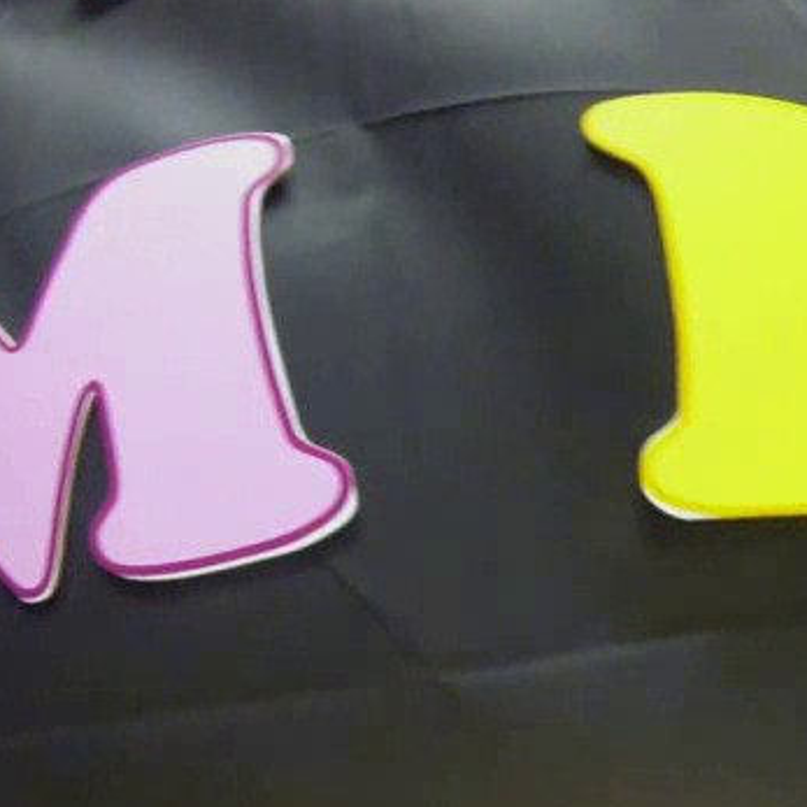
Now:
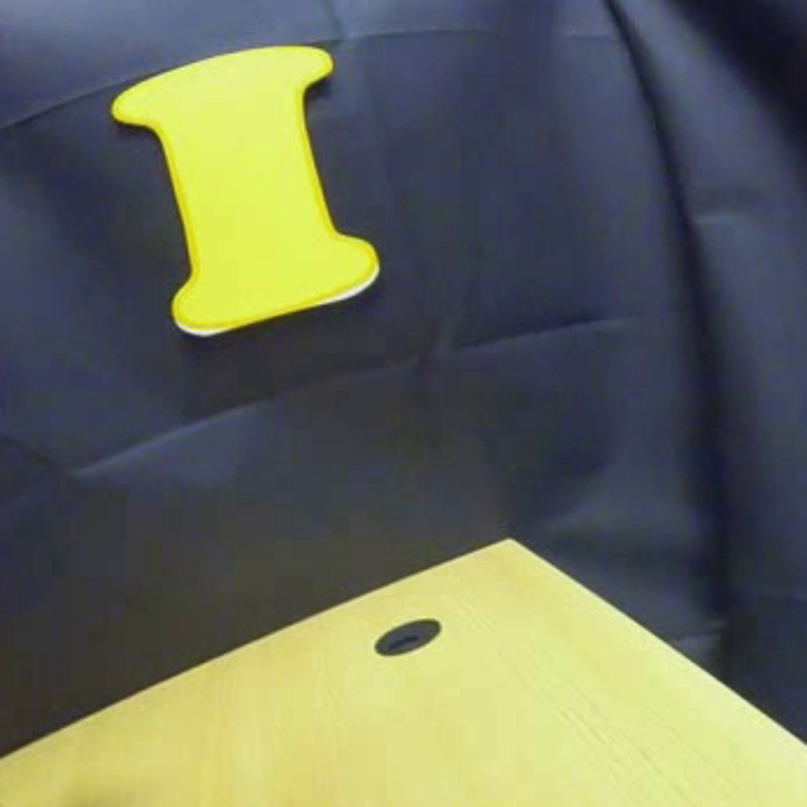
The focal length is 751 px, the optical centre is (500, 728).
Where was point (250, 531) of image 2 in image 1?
[665, 802]
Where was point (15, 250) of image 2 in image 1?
[419, 301]
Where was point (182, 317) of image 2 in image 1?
[652, 481]
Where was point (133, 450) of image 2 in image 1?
[541, 660]
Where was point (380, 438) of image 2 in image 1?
out of view
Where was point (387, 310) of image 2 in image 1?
out of view
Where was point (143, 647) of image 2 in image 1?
out of view
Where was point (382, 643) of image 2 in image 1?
out of view
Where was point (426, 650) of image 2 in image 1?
out of view
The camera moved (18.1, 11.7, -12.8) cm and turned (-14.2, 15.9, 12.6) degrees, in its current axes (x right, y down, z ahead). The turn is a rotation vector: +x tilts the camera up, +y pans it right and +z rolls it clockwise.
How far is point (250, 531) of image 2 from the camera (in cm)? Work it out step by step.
Match in image 1: (665, 802)
Lens distortion: too large to triangulate
Depth ≈ 58.9 cm
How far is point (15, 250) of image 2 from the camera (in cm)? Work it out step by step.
Match in image 1: (419, 301)
Lens distortion: too large to triangulate
Depth ≈ 35.5 cm
